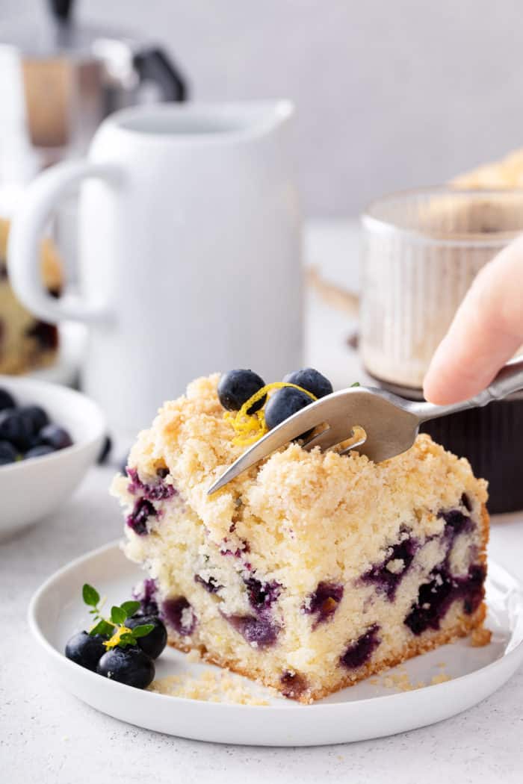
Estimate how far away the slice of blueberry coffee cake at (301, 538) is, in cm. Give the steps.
Endpoints: (125, 538), (488, 538)
Physical size ≈ 10.5 cm
Apparent size = 488 − 125 = 363 px
Focal length ≈ 2320 px
Depth = focal length × physical size / apparent size = 2320 × 10.5 / 363 = 67.1 cm
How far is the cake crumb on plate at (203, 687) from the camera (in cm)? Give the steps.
Endpoints: (150, 686), (269, 697)
Physical size ≈ 3.4 cm
Apparent size = √((269 − 150)² + (697 − 686)²) = 120 px
Depth = focal length × physical size / apparent size = 2320 × 3.4 / 120 = 65.7 cm
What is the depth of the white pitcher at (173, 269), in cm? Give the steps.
Endpoints: (129, 108), (129, 436)
Physical size ≈ 11.8 cm
Apparent size = 436 − 108 = 328 px
Depth = focal length × physical size / apparent size = 2320 × 11.8 / 328 = 83.5 cm
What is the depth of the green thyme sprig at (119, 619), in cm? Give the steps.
Endpoints: (90, 627), (154, 627)
Physical size ≈ 1.8 cm
Apparent size = 154 − 90 = 64 px
Depth = focal length × physical size / apparent size = 2320 × 1.8 / 64 = 65.2 cm
